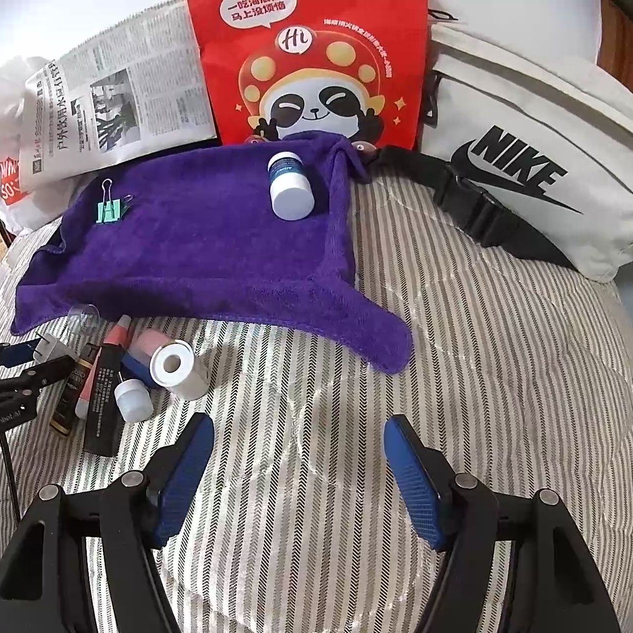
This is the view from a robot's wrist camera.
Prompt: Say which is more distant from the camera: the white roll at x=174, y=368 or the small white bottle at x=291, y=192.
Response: The small white bottle is the more distant one.

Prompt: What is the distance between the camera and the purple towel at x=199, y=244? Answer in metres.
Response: I'd say 0.25 m.

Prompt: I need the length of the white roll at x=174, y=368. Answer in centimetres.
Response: Maybe 4 cm.

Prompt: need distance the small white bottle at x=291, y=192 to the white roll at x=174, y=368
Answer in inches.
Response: Straight line: 6 in.

